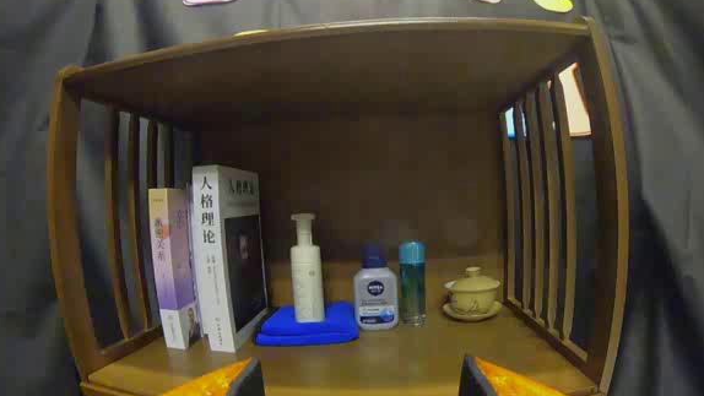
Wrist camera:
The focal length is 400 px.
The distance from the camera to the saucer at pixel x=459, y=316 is 0.519 meters.
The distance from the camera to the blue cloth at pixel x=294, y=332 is 0.470 meters.
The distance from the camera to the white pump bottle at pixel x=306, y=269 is 0.532 meters.
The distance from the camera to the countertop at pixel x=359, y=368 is 0.393 meters.
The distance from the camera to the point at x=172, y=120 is 0.555 meters.
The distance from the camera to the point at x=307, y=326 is 0.479 meters.
